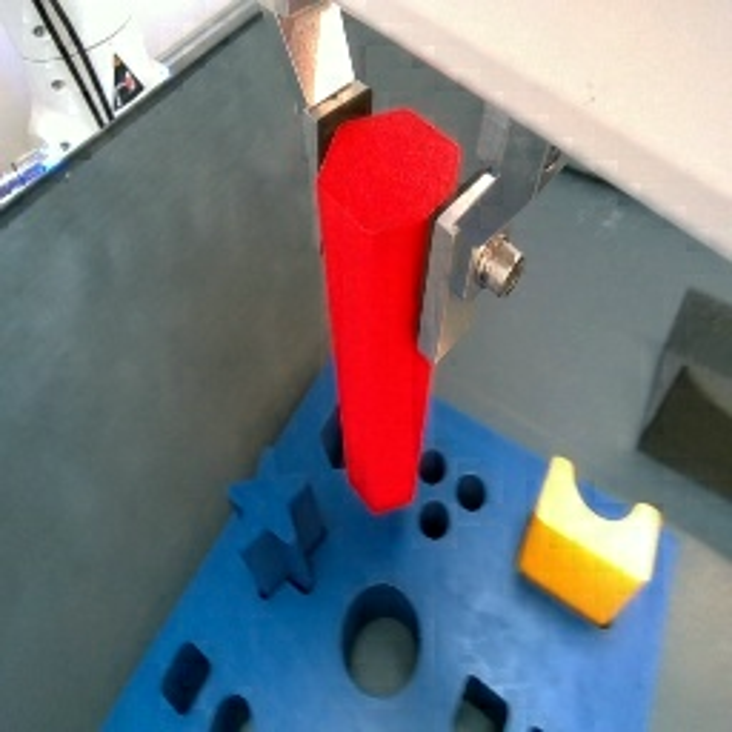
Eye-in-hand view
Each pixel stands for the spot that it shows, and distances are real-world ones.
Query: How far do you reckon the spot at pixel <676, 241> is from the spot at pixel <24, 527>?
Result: approximately 21.4 inches
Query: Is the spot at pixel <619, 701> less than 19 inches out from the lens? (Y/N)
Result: Y
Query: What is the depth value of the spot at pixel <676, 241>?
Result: approximately 16.6 inches
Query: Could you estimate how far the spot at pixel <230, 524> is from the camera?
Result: approximately 10.9 inches
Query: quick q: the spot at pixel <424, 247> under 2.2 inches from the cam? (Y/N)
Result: N
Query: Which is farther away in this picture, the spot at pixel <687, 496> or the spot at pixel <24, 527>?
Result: the spot at pixel <687, 496>
